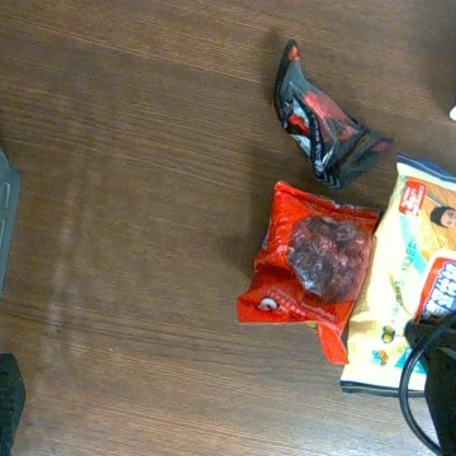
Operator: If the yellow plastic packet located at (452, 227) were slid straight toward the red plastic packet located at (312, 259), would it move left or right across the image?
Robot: left
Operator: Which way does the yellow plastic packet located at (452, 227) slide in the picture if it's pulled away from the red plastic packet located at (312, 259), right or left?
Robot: right
